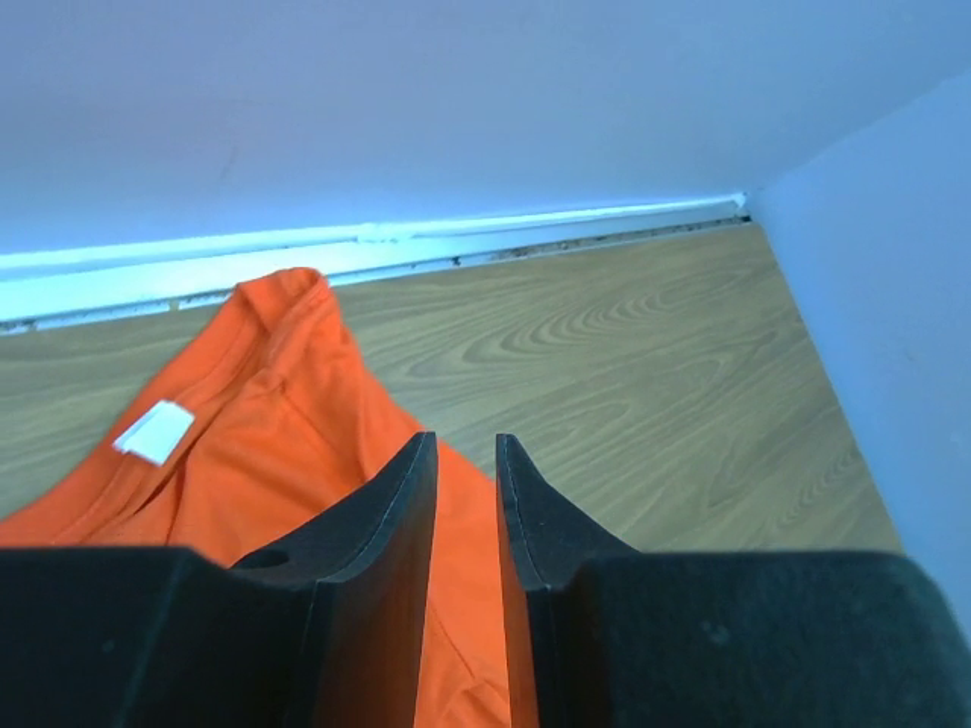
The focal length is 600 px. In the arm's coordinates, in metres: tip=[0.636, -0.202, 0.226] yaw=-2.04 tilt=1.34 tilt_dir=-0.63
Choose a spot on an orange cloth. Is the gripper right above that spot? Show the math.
Orange cloth: pixel (295, 428)
Spot straight below the gripper: (259, 538)
Offset right in the picture ≈ 0.008 m
Offset up in the picture ≈ 0.057 m
Picture right, in the arm's axes = (cos(yaw), sin(yaw)) = (cos(-2.04), sin(-2.04)) = (-0.452, -0.892)
Picture up, in the arm's axes = (-sin(yaw), cos(yaw)) = (0.892, -0.452)
Move = offset right * picture right + offset up * picture up = 0.008 * (-0.452, -0.892) + 0.057 * (0.892, -0.452) = (0.047, -0.033) m
Goal = tip + move = (0.636, -0.202) + (0.047, -0.033) = (0.683, -0.235) m
Length of the move = sqrt(0.047^2 + (-0.033)^2) = 0.057 m
Lined up (within 0.02 m)? 0.057 >= 0.02, so no
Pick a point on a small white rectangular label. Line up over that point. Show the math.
Small white rectangular label: pixel (163, 425)
Spot straight below the gripper: (259, 538)
Offset right in the picture ≈ -0.054 m
Offset up in the picture ≈ 0.045 m
Picture right, in the arm's axes = (cos(yaw), sin(yaw)) = (cos(-2.04), sin(-2.04)) = (-0.452, -0.892)
Picture up, in the arm's axes = (-sin(yaw), cos(yaw)) = (0.892, -0.452)
Move = offset right * picture right + offset up * picture up = -0.054 * (-0.452, -0.892) + 0.045 * (0.892, -0.452) = (0.065, 0.028) m
Goal = tip + move = (0.636, -0.202) + (0.065, 0.028) = (0.701, -0.174) m
Length of the move = sqrt(0.065^2 + 0.028^2) = 0.071 m
Lined up before the move (within 0.02 m)? 0.071 >= 0.02, so no
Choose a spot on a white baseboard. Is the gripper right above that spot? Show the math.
White baseboard: pixel (106, 281)
Spot straight below the gripper: (259, 538)
Offset right in the picture ≈ -0.094 m
Offset up in the picture ≈ 0.117 m
Picture right, in the arm's axes = (cos(yaw), sin(yaw)) = (cos(-2.04), sin(-2.04)) = (-0.452, -0.892)
Picture up, in the arm's axes = (-sin(yaw), cos(yaw)) = (0.892, -0.452)
Move = offset right * picture right + offset up * picture up = -0.094 * (-0.452, -0.892) + 0.117 * (0.892, -0.452) = (0.147, 0.031) m
Goal = tip + move = (0.636, -0.202) + (0.147, 0.031) = (0.783, -0.171) m
Length of the move = sqrt(0.147^2 + 0.031^2) = 0.150 m
Lined up (within 0.02 m)? 0.150 >= 0.02, so no
